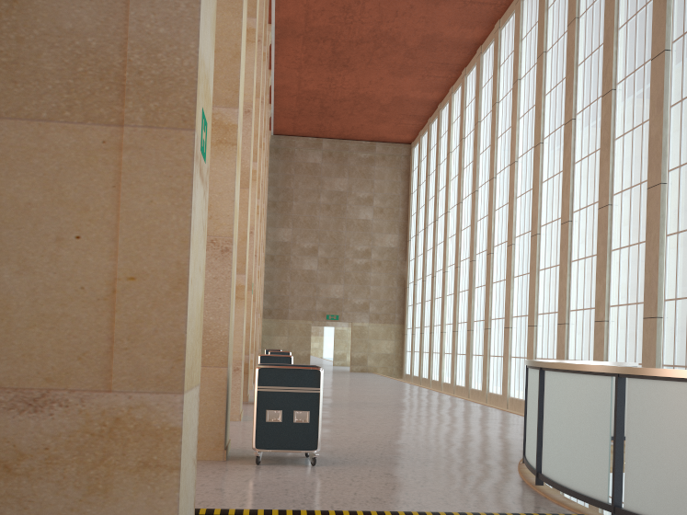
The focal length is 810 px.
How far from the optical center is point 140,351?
6313 millimetres

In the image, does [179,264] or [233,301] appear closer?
[179,264]

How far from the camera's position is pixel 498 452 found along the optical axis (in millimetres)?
14985

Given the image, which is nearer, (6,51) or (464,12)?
(6,51)

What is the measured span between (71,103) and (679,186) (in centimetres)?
1752

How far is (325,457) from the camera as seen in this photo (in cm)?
1343

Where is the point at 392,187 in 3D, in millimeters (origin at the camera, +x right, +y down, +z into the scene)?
(3684, -5252, 61887)

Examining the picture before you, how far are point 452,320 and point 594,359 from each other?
65.5 feet

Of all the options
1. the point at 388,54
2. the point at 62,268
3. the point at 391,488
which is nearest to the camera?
the point at 62,268

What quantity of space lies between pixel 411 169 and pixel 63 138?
183ft

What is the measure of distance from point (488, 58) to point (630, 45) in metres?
17.1

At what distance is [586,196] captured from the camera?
26722 millimetres

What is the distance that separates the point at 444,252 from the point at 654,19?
26.3m

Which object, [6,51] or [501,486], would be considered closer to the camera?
[6,51]

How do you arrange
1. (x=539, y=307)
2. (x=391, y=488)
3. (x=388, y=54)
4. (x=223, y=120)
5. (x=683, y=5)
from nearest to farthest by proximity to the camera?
(x=391, y=488)
(x=223, y=120)
(x=683, y=5)
(x=539, y=307)
(x=388, y=54)

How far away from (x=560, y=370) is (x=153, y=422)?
19.6ft

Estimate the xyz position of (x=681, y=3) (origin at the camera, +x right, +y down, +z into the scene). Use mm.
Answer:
(8653, -6489, 21250)

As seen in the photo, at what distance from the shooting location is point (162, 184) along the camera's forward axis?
6469 mm

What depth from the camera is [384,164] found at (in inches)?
2442

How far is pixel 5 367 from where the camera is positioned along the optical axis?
6.24 m

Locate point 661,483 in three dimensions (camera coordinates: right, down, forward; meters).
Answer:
(3.27, 2.31, 8.10)

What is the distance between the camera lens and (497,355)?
3594cm

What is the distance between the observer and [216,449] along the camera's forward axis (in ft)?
41.6
